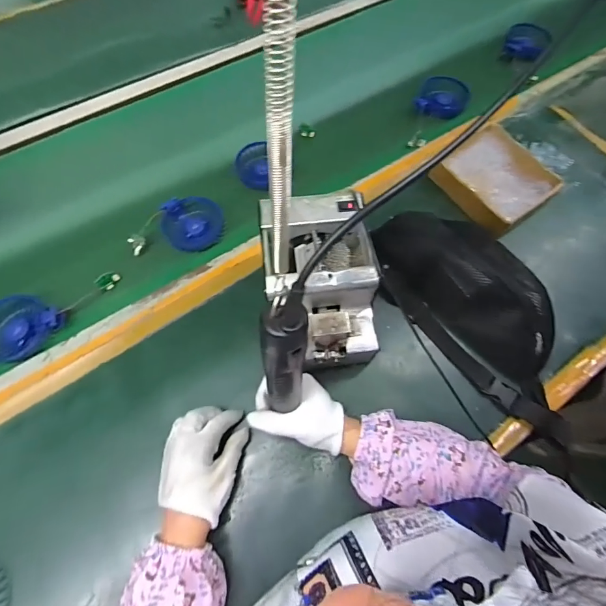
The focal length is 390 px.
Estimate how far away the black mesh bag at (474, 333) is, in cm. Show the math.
Edges: (371, 231), (563, 434)
Real size ≈ 38.3 cm
Size in the image = √((563 - 371)² + (434 - 231)²) = 279 px
Distance = focal length · real size / size in the image = 390 · 38.3 / 279 = 53.5 cm
